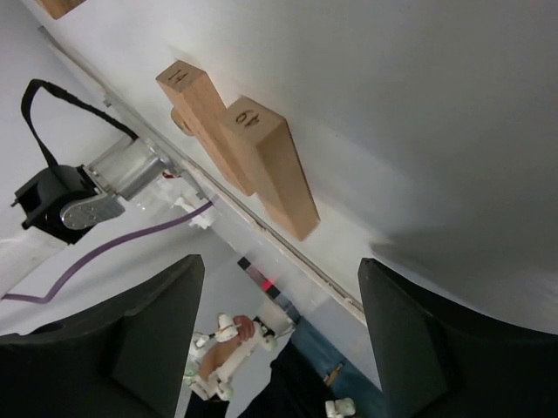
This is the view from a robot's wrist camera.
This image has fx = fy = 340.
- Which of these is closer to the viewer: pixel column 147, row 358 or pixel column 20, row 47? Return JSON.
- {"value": "pixel column 147, row 358"}
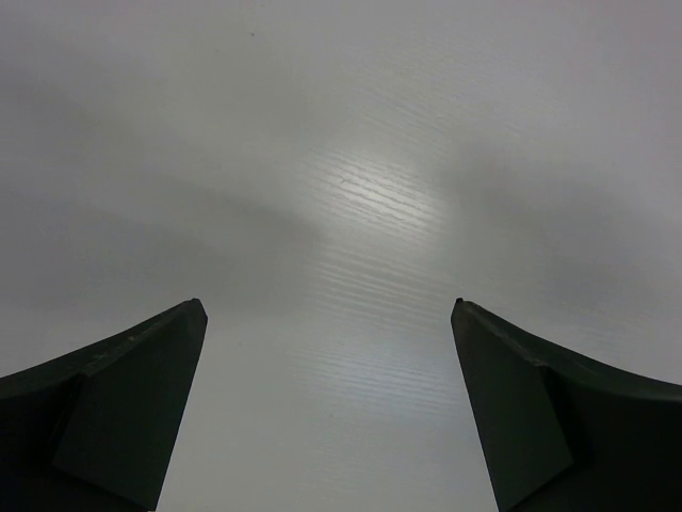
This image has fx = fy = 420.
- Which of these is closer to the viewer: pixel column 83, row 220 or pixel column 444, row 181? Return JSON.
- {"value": "pixel column 83, row 220"}
